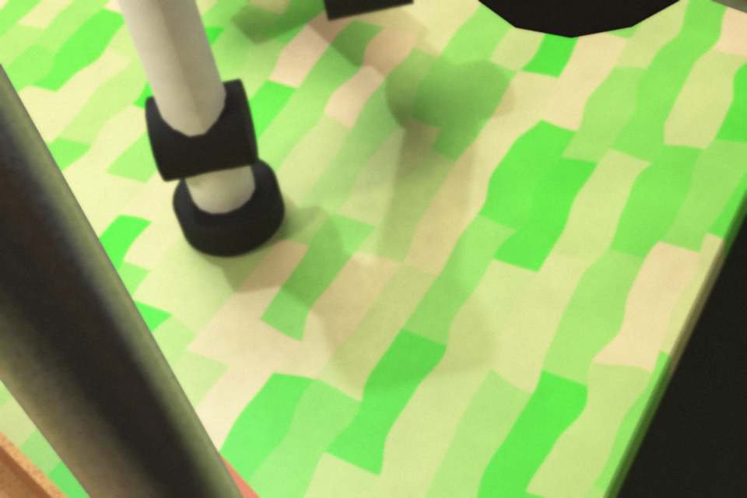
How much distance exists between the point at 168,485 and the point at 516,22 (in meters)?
0.23

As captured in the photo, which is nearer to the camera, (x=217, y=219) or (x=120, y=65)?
(x=217, y=219)

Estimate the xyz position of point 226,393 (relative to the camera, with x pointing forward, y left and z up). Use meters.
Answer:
(0.857, 0.103, -0.101)

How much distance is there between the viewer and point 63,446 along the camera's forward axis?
40.6 centimetres

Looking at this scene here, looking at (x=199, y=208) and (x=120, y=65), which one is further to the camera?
(x=120, y=65)

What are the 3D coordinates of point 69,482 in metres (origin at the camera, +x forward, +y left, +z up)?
(0.830, 0.205, -0.158)

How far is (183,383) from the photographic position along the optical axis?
0.87m

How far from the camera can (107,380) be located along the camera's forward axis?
38.4 centimetres

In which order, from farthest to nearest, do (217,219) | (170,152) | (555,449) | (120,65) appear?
1. (120,65)
2. (217,219)
3. (170,152)
4. (555,449)

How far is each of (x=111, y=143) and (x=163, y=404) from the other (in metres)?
0.66

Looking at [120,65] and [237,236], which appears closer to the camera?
[237,236]

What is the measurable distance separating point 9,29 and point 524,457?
665 millimetres

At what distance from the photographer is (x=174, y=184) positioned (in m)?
0.99

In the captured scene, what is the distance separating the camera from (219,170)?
87.9cm

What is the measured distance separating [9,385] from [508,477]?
1.516 feet

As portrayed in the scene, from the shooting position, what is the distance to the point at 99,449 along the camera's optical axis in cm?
40.5

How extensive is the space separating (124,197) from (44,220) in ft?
2.19

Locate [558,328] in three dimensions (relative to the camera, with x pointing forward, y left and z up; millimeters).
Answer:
(852, -128, -55)

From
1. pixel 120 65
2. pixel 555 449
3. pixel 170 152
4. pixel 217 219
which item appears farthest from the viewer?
pixel 120 65

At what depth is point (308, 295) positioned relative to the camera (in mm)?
902

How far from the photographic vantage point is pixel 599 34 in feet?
3.39

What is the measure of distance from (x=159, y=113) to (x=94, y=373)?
50.2 centimetres

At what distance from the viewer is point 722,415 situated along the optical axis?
1465mm
